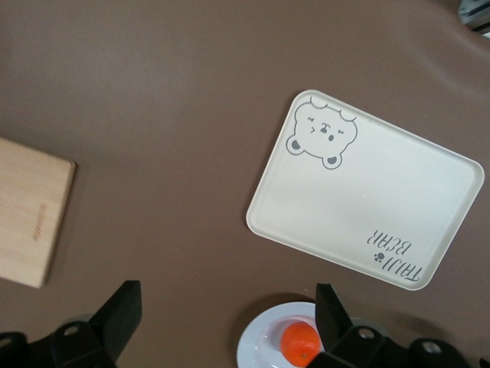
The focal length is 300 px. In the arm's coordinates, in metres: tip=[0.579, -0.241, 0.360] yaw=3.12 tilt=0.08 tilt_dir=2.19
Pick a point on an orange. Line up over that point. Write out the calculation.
Orange: pixel (300, 341)
Spot straight below the gripper: (231, 191)
Offset right in the picture ≈ 0.115 m
Offset up in the picture ≈ -0.264 m
Picture right, in the arm's axes = (cos(yaw), sin(yaw)) = (cos(3.12), sin(3.12)) = (-1.000, 0.022)
Picture up, in the arm's axes = (-sin(yaw), cos(yaw)) = (-0.022, -1.000)
Move = offset right × picture right + offset up × picture up = 0.115 × (-1.000, 0.022) + (-0.264) × (-0.022, -1.000) = (-0.109, 0.267) m
Target = tip + move = (0.579, -0.241) + (-0.109, 0.267) = (0.470, 0.026) m
Distance to move = √((-0.109)² + 0.267²) = 0.288 m
Lined up to begin with (within 0.02 m)? 0.288 ≥ 0.02, so no
